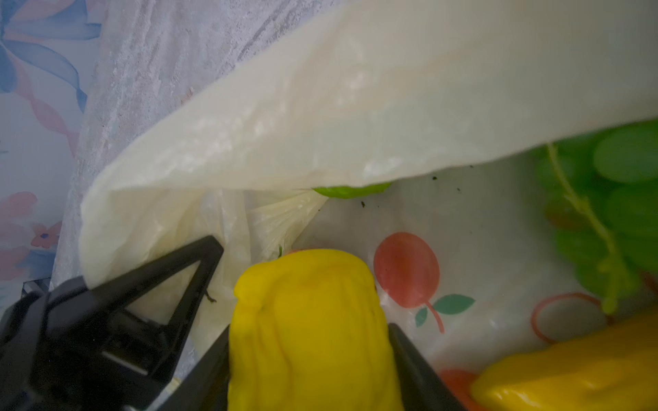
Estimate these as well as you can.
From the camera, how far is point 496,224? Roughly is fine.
5 inches.
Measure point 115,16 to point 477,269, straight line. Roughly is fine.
18 inches.
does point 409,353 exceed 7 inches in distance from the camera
Nope.
